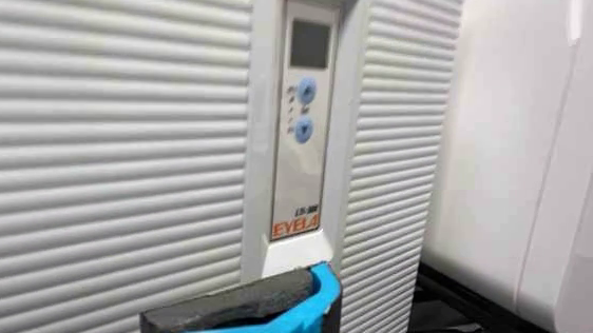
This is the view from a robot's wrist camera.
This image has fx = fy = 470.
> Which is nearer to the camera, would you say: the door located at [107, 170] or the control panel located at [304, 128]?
The door.
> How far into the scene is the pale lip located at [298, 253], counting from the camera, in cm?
25.9 centimetres.
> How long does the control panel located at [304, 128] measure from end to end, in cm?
11.3 centimetres.
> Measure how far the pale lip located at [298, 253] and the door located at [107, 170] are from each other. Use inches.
4.7 inches.
